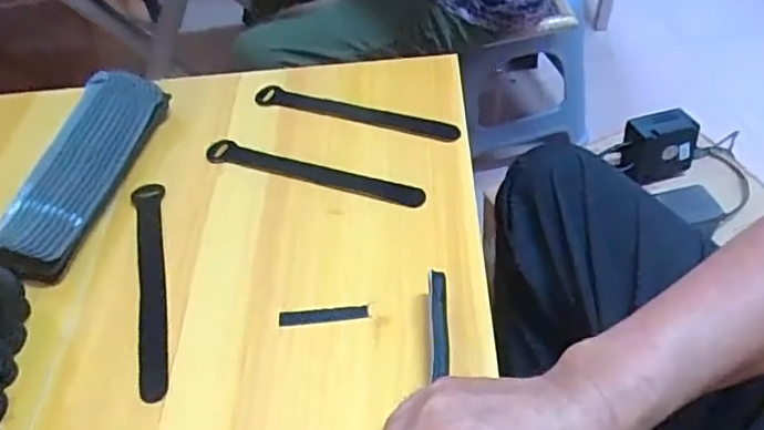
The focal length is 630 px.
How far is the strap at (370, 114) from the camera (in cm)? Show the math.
Opposite edges: (256, 93), (460, 133)
Real size ≈ 19.1 cm
Size in the image = √((460 − 256)² + (133 − 93)²) = 208 px
Distance from the camera = focal length × real size ÷ size in the image = 630 × 19.1 ÷ 208 = 57.9 cm
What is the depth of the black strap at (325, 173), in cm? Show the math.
Opposite edges: (208, 149), (425, 198)
Real size ≈ 18.6 cm
Size in the image = √((425 − 208)² + (198 − 149)²) = 222 px
Distance from the camera = focal length × real size ÷ size in the image = 630 × 18.6 ÷ 222 = 52.8 cm
